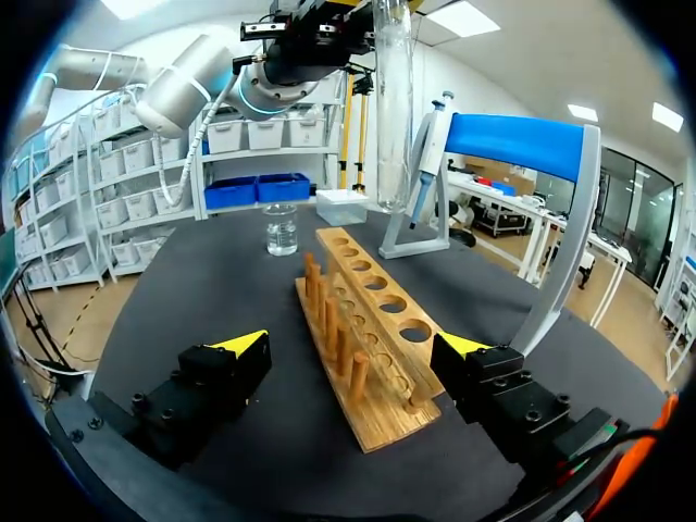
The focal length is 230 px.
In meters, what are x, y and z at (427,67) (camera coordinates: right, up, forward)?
(0.982, 2.433, 2.142)

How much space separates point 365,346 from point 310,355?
0.06m

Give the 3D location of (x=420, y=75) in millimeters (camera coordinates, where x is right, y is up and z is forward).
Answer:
(856, 2264, 2165)

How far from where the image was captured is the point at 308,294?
10.34 inches

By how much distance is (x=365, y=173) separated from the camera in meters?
2.47

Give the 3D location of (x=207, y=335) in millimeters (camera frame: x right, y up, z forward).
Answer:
(-171, -96, 218)

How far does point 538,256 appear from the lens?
131.5 cm

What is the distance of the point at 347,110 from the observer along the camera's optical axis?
1523mm

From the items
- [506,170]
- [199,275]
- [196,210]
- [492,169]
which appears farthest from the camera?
[506,170]

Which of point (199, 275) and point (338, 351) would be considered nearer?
point (338, 351)

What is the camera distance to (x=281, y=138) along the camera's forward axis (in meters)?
1.49

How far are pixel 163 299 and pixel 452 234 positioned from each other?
1869 millimetres

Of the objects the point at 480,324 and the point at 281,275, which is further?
the point at 281,275

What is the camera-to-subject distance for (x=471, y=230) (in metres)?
3.03

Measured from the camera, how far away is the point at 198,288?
297 millimetres

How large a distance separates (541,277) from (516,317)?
236.6cm

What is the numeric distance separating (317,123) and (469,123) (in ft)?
5.12

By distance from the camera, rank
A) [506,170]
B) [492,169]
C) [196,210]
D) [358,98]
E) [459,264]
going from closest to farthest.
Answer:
[459,264] < [196,210] < [358,98] < [492,169] < [506,170]

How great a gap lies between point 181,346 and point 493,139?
458 mm

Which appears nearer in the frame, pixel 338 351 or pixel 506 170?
pixel 338 351

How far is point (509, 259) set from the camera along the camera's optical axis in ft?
6.09

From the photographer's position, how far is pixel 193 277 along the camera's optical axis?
12.63 inches

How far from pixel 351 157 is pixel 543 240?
197.8cm
